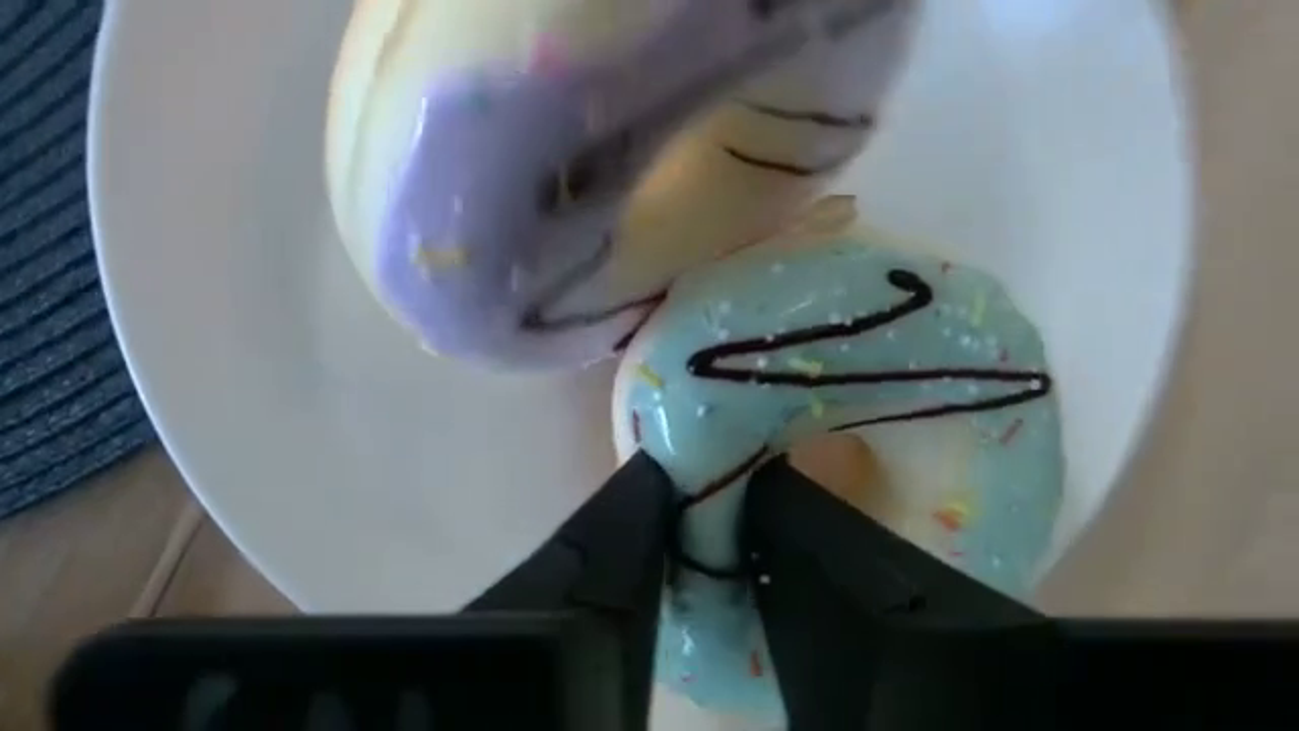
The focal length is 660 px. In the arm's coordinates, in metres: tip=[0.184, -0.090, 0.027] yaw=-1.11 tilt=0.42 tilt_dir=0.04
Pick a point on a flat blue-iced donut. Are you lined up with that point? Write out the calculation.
Flat blue-iced donut: at (894, 425)
Where the gripper would land: (715, 487)
Gap right in the image ≈ 0.025 m
Gap up in the image ≈ 0.011 m
Image right, in the arm's axes = (cos(yaw), sin(yaw)) = (cos(-1.11), sin(-1.11)) = (0.445, -0.896)
Image up, in the arm's axes = (-sin(yaw), cos(yaw)) = (0.896, 0.445)
Move = gap right × image right + gap up × image up = 0.025 × (0.445, -0.896) + 0.011 × (0.896, 0.445) = (0.021, -0.018) m
Goal = tip + move = (0.184, -0.090) + (0.021, -0.018) = (0.205, -0.108) m
Length of the move = √(0.021² + (-0.018)²) = 0.028 m
Lined up (within 0.02 m)? 0.028 ≥ 0.02, so no
